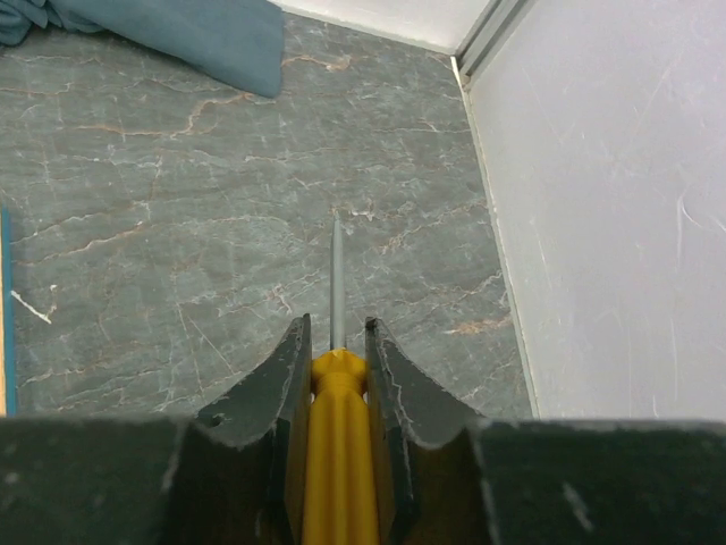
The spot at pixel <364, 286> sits 0.382 meters from the camera.
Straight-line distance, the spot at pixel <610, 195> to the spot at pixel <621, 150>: 0.034 meters.
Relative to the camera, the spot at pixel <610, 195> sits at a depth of 0.377 meters.
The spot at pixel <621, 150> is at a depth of 0.372 meters.
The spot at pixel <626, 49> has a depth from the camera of 0.374 meters.
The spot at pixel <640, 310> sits 0.344 meters from the camera.
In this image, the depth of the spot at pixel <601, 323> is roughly 0.373 meters.
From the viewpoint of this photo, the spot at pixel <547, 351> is 0.414 meters away.
